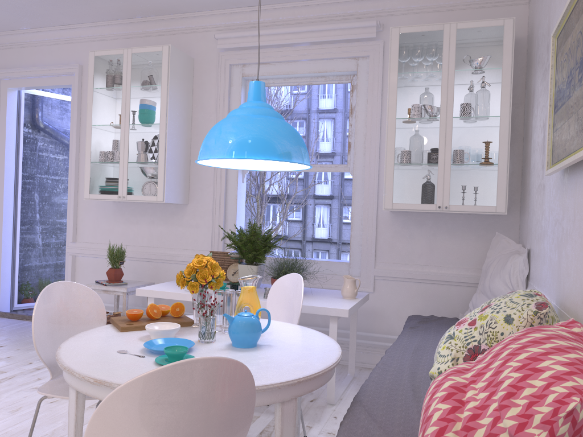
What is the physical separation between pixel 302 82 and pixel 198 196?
1.36 m

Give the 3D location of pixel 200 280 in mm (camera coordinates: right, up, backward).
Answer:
(-410, -282, -2282)

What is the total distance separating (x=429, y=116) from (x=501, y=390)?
8.41ft

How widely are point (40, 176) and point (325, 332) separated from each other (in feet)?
12.2

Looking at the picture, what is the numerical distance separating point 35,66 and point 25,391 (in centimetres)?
339

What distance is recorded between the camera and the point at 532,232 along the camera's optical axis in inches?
121

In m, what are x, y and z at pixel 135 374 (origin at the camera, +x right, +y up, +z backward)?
(-0.52, -0.52, -1.68)

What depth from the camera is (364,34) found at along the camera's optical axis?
3.96 m

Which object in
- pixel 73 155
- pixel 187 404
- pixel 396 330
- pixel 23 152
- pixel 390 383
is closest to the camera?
pixel 187 404

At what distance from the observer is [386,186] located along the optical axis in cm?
360

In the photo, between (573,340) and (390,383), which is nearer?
(573,340)

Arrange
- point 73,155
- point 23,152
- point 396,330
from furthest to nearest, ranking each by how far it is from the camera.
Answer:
point 23,152 → point 73,155 → point 396,330

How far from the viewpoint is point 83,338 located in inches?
82.6

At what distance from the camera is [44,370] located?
359 cm

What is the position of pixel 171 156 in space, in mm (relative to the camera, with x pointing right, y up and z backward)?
(-1010, 520, -4253)

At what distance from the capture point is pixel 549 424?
3.70 feet

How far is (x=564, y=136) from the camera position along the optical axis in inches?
73.6

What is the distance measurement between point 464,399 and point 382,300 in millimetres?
2668

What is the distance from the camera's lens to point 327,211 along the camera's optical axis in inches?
299

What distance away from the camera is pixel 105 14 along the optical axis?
15.1 ft

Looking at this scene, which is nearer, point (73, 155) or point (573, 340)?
point (573, 340)

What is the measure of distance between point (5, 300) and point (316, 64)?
4.08 m

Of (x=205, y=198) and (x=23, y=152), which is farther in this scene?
(x=23, y=152)
